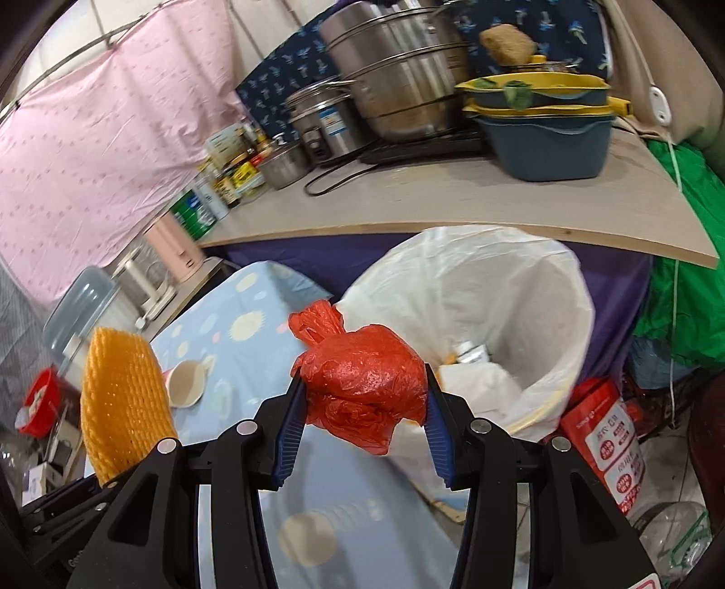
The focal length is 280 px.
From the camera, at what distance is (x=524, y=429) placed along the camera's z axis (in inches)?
5.76

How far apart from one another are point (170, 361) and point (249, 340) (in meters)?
0.210

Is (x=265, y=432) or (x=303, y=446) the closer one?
(x=265, y=432)

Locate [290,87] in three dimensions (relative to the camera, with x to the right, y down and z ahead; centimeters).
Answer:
(-29.5, -86.3, 84.3)

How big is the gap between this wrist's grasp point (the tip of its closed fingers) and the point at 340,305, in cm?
17.8

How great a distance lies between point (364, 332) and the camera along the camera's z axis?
121mm

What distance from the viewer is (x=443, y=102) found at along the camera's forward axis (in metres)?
0.397

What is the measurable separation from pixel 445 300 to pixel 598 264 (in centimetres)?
25.6

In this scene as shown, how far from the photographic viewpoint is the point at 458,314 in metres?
0.379

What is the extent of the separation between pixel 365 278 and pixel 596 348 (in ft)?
1.645

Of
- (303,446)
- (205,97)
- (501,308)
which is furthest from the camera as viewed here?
(205,97)

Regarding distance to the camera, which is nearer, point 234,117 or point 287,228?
point 287,228

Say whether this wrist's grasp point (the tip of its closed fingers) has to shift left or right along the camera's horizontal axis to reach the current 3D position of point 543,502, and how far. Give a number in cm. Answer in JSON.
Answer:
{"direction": "right", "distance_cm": 4.6}

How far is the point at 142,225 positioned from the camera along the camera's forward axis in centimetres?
82.0

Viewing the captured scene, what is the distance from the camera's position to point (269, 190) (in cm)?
92.7

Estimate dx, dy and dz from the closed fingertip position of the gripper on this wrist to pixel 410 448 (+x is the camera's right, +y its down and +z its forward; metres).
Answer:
(0.029, 0.058, 0.036)

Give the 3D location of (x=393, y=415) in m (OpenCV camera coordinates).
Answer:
(0.011, 0.042, 0.100)

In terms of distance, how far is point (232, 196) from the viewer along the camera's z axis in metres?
1.001

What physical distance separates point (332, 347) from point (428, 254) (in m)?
0.241

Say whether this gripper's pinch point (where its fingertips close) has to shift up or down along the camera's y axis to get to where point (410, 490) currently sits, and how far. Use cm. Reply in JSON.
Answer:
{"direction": "down", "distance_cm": 13.2}

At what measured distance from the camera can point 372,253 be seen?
568 mm

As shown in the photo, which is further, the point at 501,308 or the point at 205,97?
the point at 205,97

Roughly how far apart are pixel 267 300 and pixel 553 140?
18.49 inches

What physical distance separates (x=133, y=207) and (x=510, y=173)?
1206mm

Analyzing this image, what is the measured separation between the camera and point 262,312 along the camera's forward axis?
1.355 feet

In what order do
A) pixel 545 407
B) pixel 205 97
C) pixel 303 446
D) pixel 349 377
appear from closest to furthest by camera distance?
pixel 349 377
pixel 545 407
pixel 303 446
pixel 205 97

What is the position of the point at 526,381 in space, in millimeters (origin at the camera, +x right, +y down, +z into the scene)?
(232, 110, 344)
